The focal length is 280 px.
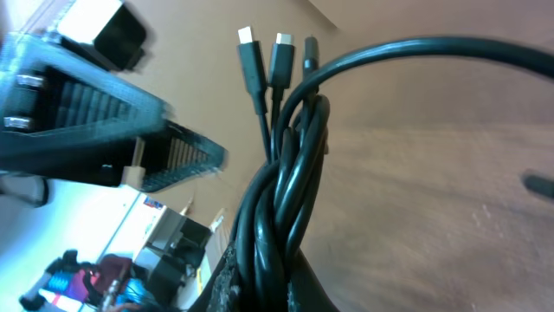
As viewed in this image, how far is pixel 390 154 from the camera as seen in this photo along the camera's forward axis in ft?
1.247

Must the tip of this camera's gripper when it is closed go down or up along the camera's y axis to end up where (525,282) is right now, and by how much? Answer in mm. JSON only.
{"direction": "down", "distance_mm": 54}

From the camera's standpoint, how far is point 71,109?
144 millimetres

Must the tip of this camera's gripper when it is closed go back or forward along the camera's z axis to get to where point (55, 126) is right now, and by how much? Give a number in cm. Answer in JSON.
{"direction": "forward", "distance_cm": 4.6}

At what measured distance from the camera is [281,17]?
0.893 metres

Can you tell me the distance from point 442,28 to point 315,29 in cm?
57.0

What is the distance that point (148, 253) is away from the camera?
3151 mm

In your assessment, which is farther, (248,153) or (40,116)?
(248,153)

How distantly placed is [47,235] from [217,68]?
3815mm

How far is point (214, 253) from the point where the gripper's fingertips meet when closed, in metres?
0.742

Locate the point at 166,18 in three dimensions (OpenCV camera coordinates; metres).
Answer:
(-0.301, -0.378, 0.776)

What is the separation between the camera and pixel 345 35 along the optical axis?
2.610 ft

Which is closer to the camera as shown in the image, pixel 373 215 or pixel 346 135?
pixel 373 215

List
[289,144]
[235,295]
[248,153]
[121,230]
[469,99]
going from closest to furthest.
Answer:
[235,295] < [289,144] < [469,99] < [248,153] < [121,230]

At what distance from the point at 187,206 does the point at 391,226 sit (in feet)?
2.220

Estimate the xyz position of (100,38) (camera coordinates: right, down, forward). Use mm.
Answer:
(-119, -80, 191)

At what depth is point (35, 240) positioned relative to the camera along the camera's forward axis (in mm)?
3336

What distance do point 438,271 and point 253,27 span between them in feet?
2.692

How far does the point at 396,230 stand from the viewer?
0.307 m

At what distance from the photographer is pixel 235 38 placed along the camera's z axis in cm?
85.0

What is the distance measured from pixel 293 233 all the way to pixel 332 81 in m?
0.667

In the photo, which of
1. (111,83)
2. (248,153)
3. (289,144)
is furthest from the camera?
(248,153)

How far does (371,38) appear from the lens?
634mm

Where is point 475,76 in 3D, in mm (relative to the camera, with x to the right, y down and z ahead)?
(235, -91, 326)

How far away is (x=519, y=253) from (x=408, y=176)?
0.138 meters

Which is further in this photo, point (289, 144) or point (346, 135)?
point (346, 135)

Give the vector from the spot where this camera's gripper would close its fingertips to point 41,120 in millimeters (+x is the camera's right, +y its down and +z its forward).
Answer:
(-114, -52, 42)
